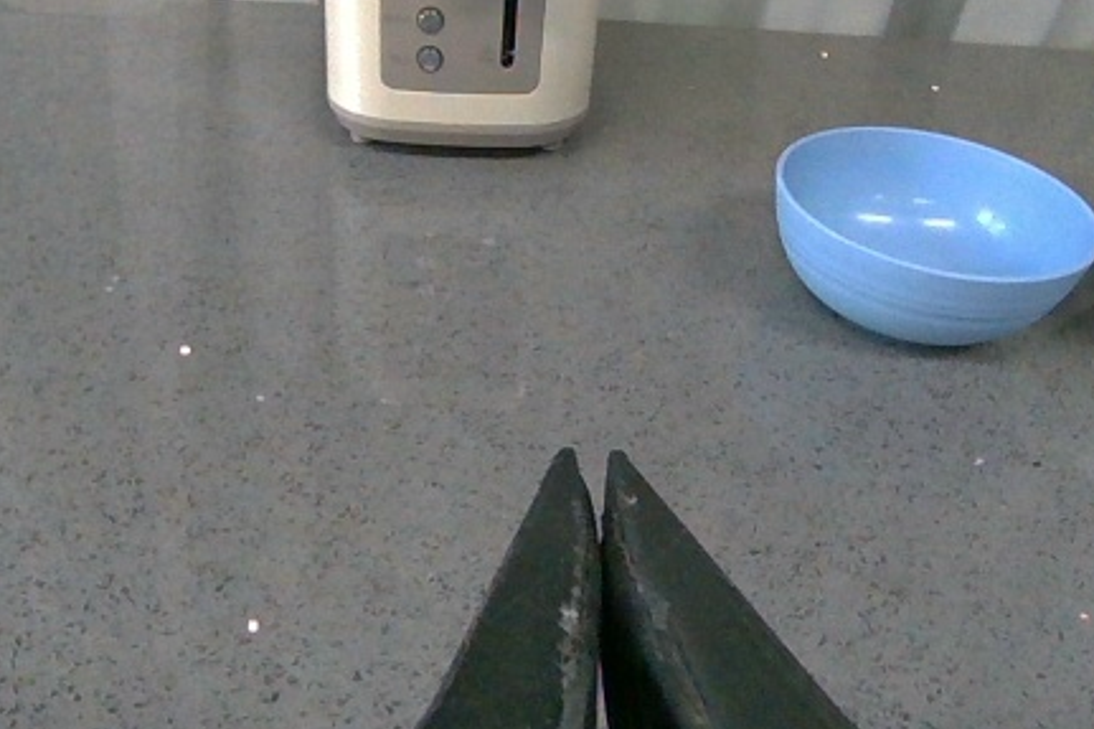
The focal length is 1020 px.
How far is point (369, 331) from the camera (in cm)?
44.0
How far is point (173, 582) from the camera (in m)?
0.32
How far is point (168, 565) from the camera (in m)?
0.33
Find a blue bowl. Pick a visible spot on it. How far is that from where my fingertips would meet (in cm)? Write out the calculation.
Where the fingertips would meet: at (570, 487), depth ≈ 10.2 cm
Blue bowl: at (935, 240), depth ≈ 49.1 cm
Ahead = object depth - fingertip depth = 49.1 - 10.2 = 38.9 cm
Right of the fingertips ≈ 21.2 cm
Down from the fingertips ≈ -3.8 cm
Distance = sqrt(ahead^2 + right^2 + down^2) = sqrt(38.9^2 + 21.2^2 + (-3.8)^2) = 44.5 cm
